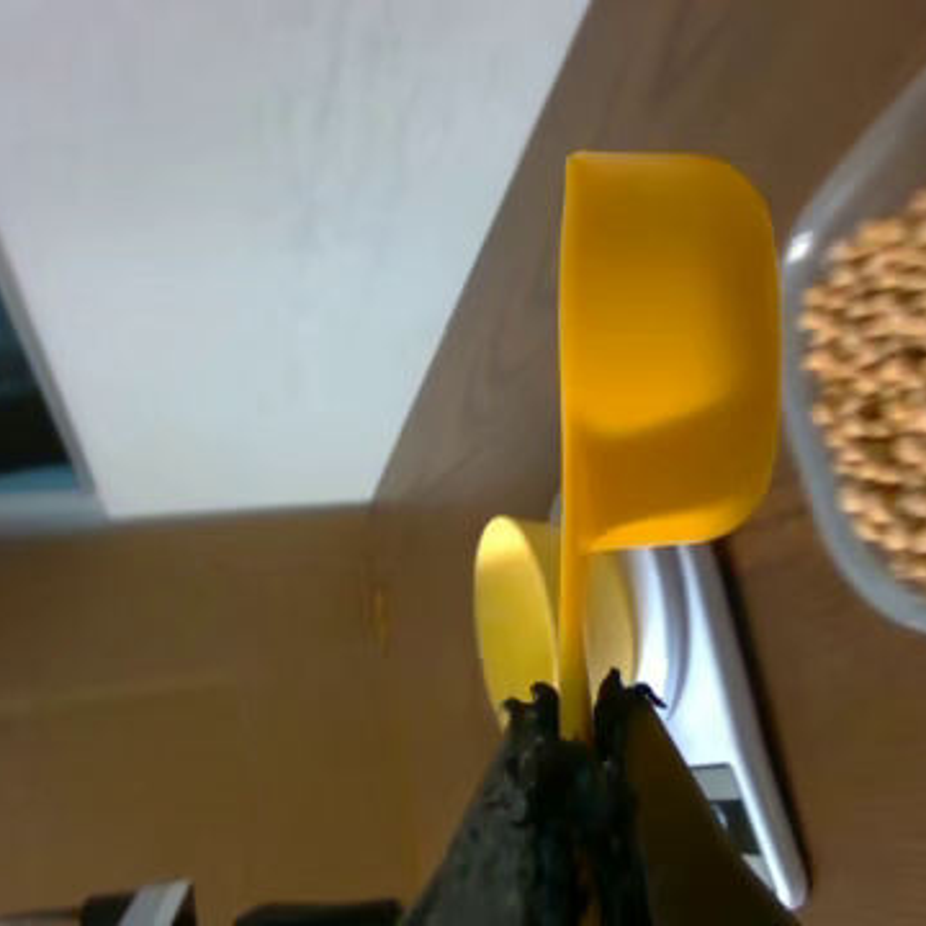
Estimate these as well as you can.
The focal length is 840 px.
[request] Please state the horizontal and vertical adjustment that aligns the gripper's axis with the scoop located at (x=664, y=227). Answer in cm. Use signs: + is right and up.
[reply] +1.3, +5.4
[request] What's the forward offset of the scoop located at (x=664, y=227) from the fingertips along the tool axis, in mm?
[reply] 37
